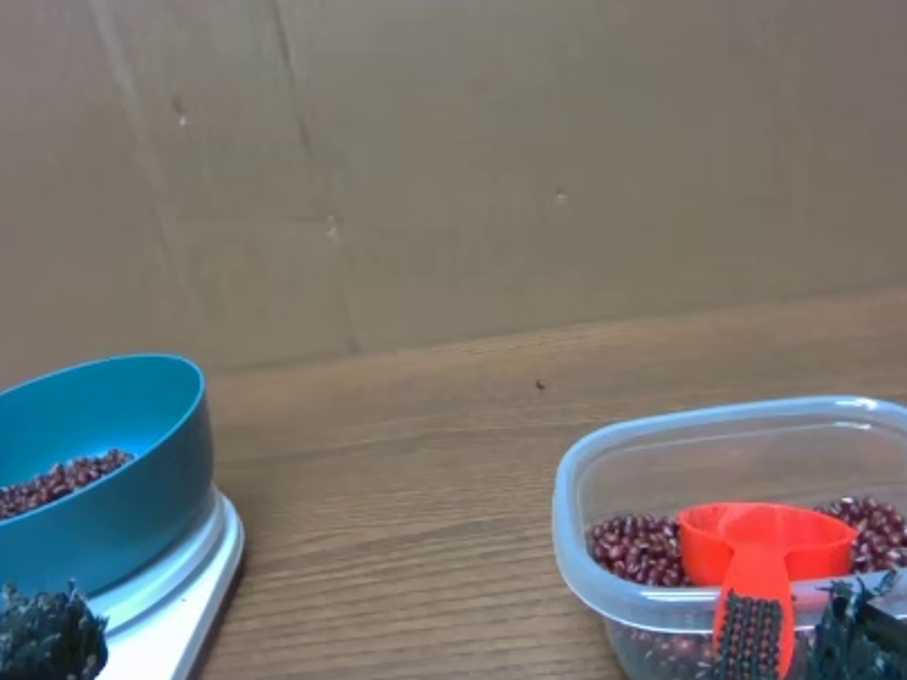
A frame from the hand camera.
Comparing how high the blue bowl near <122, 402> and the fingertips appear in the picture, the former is higher.
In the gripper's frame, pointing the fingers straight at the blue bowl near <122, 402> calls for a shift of 21 cm left and 13 cm down.
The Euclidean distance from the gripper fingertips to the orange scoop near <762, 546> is 19 cm.
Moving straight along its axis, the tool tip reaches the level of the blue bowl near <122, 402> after 32 cm.
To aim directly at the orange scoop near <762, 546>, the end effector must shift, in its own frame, down.
